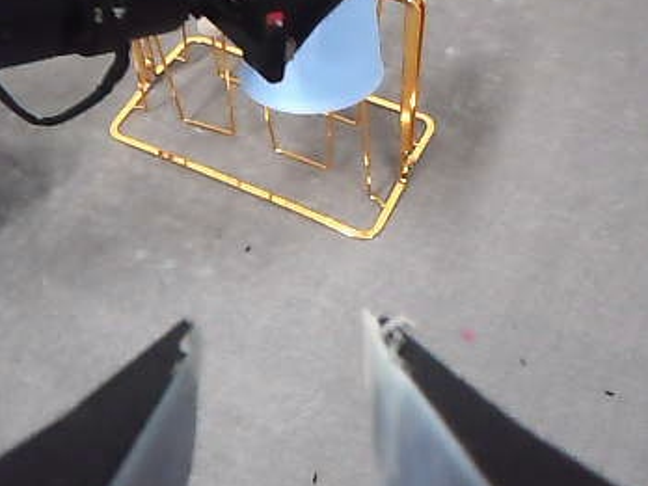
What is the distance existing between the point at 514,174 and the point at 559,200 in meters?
0.037

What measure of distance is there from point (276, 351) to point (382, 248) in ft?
0.343

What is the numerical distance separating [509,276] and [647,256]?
0.309 feet

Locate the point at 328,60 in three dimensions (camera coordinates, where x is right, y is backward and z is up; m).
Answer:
(0.003, -0.432, 0.095)

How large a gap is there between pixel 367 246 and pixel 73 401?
0.706 feet

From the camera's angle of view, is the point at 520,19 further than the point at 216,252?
Yes

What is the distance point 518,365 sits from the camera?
20.87 inches

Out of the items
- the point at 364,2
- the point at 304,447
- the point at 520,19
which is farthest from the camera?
the point at 520,19

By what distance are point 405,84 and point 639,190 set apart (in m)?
0.200

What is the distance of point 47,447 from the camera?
0.089m

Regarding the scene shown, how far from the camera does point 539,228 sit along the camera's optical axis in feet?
1.924

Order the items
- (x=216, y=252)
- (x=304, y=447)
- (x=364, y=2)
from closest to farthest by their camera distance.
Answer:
1. (x=364, y=2)
2. (x=304, y=447)
3. (x=216, y=252)

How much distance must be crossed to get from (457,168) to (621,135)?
127 mm

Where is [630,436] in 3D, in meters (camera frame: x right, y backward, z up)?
(0.177, -0.505, -0.111)

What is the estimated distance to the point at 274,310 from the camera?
0.553 m

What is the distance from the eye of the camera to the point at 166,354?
0.114m

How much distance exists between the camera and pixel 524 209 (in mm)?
596

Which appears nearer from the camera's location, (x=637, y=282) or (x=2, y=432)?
(x=2, y=432)

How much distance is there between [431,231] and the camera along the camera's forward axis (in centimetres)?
58.7

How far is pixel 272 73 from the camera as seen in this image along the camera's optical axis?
0.383 meters

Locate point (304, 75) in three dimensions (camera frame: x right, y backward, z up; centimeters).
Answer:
(-1.0, -44.0, 8.9)

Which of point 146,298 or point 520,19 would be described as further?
point 520,19

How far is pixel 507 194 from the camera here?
23.76 inches
